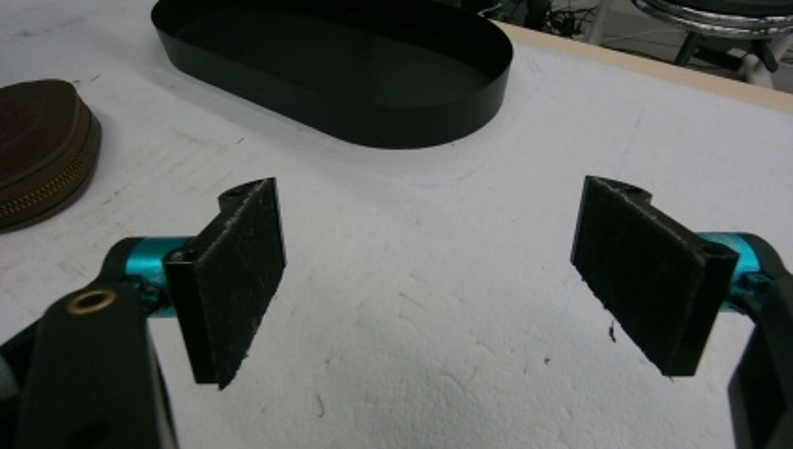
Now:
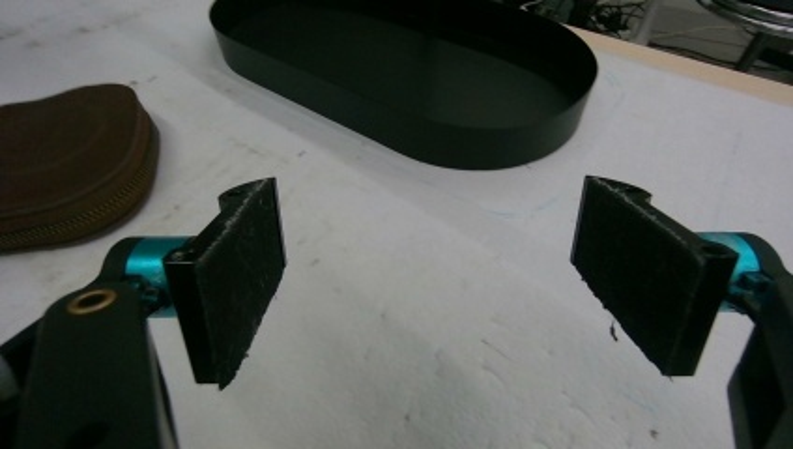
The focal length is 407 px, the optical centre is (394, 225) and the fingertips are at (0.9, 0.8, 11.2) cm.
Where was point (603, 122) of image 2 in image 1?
[523, 103]
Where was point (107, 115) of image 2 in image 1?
[45, 107]
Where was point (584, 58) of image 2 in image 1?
[503, 46]
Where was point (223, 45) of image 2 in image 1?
[167, 45]
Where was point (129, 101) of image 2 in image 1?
[69, 96]
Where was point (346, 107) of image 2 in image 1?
[283, 96]
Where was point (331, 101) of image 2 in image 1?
[269, 92]
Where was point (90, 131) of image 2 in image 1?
[27, 123]
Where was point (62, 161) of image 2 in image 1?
out of view
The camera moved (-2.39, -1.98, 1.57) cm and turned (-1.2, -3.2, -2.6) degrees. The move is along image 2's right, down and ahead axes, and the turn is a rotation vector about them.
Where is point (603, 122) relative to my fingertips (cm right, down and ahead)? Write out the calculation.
Same point in image 1: (523, 103)
Lens distortion: small
With the camera's turn undone = (523, 103) rotated by (1.2, 3.2, 2.6) degrees = (555, 98)
Parallax in x = 555 - 603 = -48 px
Pixels from centre = 555 - 394 = 161 px
Depth = (focal length · move right - pixels from centre · move ahead) / parallax = (407 · (-2.39) - 161 · 1.57) / (-48) = (-972.73 - 252.77) / (-48) = -1225.5 / (-48) = 25.5 cm
Right of the camera = (x - centre x) · depth / focal length = (603 - 394) · 25.5 / 407 = 13.1 cm
Down from the camera = (y - centre y) · depth / focal length = (122 - 225) · 25.5 / 407 = -6.5 cm
From the fingertips = (right, down, depth) - fingertips = (13.1, -6.5, 25.5) - (0.9, 0.8, 11.2) = (12.2, -7.3, 14.3) cm
Between the fingers? no
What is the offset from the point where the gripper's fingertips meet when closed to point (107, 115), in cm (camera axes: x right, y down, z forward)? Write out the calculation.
Same point in image 1: (45, 107)
Lens distortion: small
With the camera's turn undone = (45, 107) rotated by (1.2, 3.2, 2.6) degrees = (86, 88)
Parallax in y = 88 - 115 = -27 px
Pixels from centre = 88 - 225 = -137 px
Depth = (focal length · move down - pixels from centre · move ahead) / parallax = (407 · (-1.98) - (-137) · 1.57) / (-27) = (-805.86 - (-215.09)) / (-27) = -590.77 / (-27) = 21.9 cm
Right of the camera ≈ -15.6 cm
Down from the camera ≈ -6.0 cm
From the fingertips = (right, down, depth) - fingertips = (-15.6, -6.0, 21.9) - (0.9, 0.8, 11.2) = (-16.5, -6.8, 10.7) cm
Between the fingers? no
